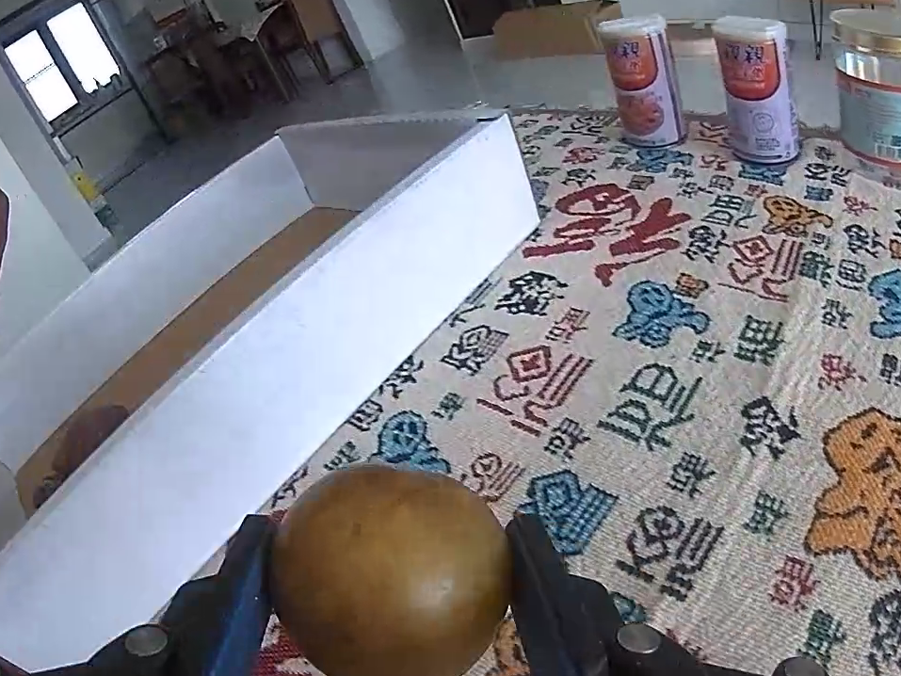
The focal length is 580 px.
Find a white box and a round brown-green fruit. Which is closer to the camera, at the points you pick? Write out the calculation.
White box: at (439, 189), depth ~ 36.4 cm
Round brown-green fruit: at (387, 563), depth ~ 9.3 cm
Comparison: 9.3 < 36.4
Closer: round brown-green fruit
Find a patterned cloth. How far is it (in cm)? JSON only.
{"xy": [815, 410], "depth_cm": 23.2}
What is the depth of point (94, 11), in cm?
418.6
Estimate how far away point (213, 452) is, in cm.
31.1
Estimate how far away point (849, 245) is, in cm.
29.2
